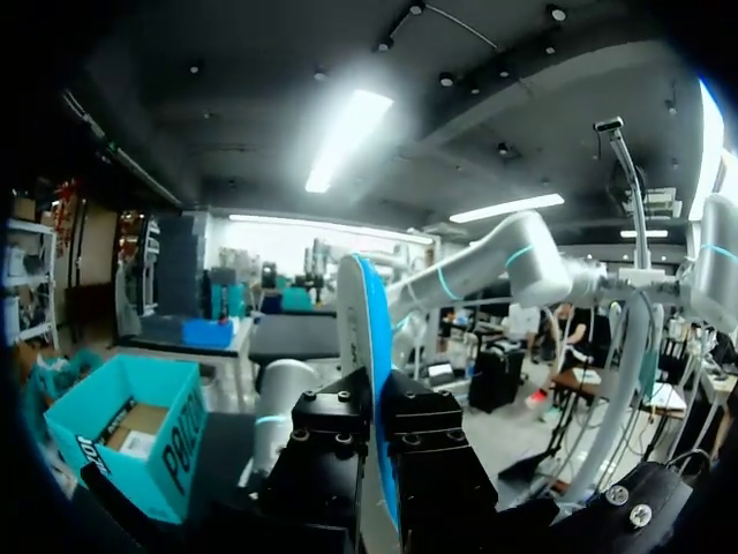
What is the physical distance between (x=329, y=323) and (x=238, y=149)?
3.193 m

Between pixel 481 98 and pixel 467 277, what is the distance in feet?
6.996

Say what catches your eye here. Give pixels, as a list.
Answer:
- insole (367,347)

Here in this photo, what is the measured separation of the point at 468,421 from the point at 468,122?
2.788 meters

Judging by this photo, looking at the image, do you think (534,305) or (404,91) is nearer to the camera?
(534,305)

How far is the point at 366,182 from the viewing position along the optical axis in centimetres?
407.1

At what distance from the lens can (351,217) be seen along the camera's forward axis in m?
5.161

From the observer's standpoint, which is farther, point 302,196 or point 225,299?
point 302,196

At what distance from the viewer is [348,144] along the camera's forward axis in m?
2.116

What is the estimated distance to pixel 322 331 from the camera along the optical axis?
5.739 feet

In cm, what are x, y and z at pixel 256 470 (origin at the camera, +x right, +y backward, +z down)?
(-15.5, -21.8, 24.0)

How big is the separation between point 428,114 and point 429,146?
0.409 m

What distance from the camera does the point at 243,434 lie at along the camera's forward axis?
45.4 centimetres

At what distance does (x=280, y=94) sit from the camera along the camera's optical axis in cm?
185.3

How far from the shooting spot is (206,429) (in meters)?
0.420

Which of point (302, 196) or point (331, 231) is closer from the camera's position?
point (302, 196)

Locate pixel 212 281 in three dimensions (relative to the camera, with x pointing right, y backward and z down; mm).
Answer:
(-1242, -1554, -25)

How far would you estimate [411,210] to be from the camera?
545.5 centimetres
